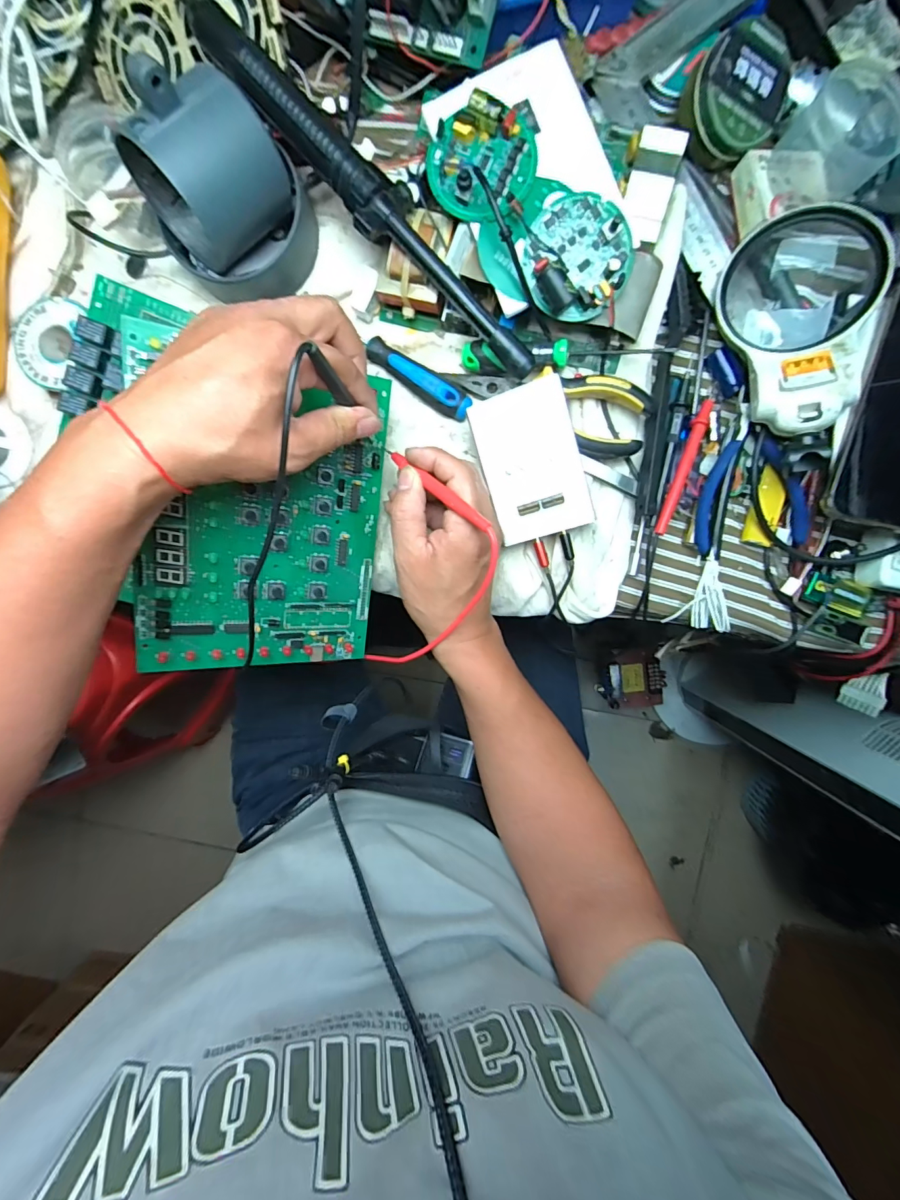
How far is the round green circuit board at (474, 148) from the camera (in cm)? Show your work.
Endpoints: (479, 90), (479, 224)
Real span ≈ 8.7 cm
Span in the image = 224 - 90 = 134 px
Focal length ≈ 460 px
Depth = focal length · real span / span in the image = 460 · 8.7 / 134 = 29.9 cm
